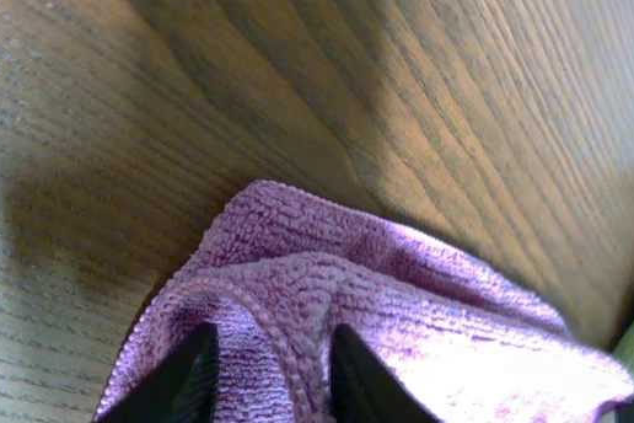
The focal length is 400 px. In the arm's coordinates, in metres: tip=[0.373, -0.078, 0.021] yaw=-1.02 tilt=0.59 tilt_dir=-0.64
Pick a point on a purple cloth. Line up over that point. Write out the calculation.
Purple cloth: at (301, 267)
Where the gripper would land: (267, 342)
Error right in the picture ≈ 0.013 m
Error up in the picture ≈ 0.014 m
Picture right, in the arm's axes = (cos(yaw), sin(yaw)) = (cos(-1.02), sin(-1.02)) = (0.523, -0.852)
Picture up, in the arm's axes = (-sin(yaw), cos(yaw)) = (0.852, 0.523)
Move = error right × picture right + error up × picture up = 0.013 × (0.523, -0.852) + 0.014 × (0.852, 0.523) = (0.019, -0.004) m
New position = tip + move = (0.373, -0.078) + (0.019, -0.004) = (0.392, -0.082) m
Length of the move = √(0.019² + (-0.004)²) = 0.019 m
Lined up before the move (within 0.02 m)? 0.019 < 0.02, so yes
